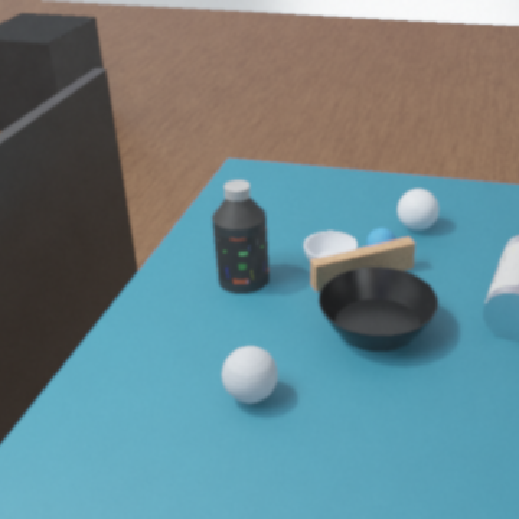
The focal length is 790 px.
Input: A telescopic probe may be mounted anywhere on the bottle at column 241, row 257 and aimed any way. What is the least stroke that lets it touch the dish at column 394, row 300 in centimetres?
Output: 9
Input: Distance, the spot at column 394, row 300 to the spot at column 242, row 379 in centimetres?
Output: 25
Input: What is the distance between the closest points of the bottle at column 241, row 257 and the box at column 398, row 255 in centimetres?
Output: 5
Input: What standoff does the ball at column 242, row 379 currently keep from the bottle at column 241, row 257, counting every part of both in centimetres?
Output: 16
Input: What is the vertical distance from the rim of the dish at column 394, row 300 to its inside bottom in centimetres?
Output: 3
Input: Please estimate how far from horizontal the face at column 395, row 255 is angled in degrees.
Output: 89
